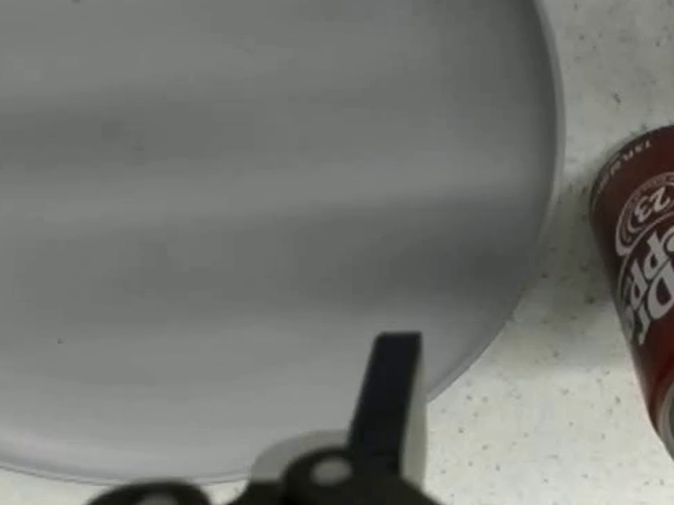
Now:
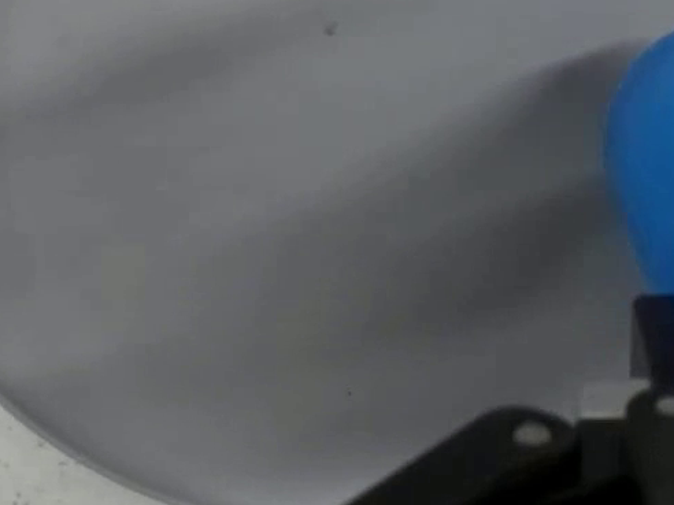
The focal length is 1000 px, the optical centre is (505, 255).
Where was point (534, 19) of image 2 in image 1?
[283, 34]
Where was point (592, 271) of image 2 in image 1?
[314, 278]
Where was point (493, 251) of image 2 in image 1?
[219, 239]
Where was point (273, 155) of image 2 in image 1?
[6, 101]
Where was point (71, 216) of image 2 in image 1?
out of view
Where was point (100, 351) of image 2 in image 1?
out of view
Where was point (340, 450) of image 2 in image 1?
[44, 393]
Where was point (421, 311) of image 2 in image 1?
[141, 279]
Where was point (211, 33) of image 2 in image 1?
out of view
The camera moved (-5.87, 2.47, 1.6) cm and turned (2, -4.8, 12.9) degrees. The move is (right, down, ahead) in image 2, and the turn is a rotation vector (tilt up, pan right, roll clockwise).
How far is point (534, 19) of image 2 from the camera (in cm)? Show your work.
Match in image 1: (283, 34)
Lens distortion: small
Without the rotation = (283, 34) rotated by (-2, 4.8, -12.9) degrees = (331, 118)
Parallax in x = 331 - 534 = -203 px
Pixels from centre = 331 - 505 = -174 px
Depth = (focal length * move right - pixels from centre * move ahead) / parallax = (1000 * (-5.87) - (-174) * 1.6) / (-203) = (-5870 - (-278.4)) / (-203) = -5591.6 / (-203) = 27.5 cm
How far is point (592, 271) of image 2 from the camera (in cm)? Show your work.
Match in image 1: (314, 278)
Lens distortion: small
Without the rotation = (314, 278) rotated by (-2, 4.8, -12.9) degrees = (412, 345)
Parallax in x = 412 - 592 = -180 px
Pixels from centre = 412 - 505 = -93 px
Depth = (focal length * move right - pixels from centre * move ahead) / parallax = (1000 * (-5.87) - (-93) * 1.6) / (-180) = (-5870 - (-148.8)) / (-180) = -5721.2 / (-180) = 31.8 cm
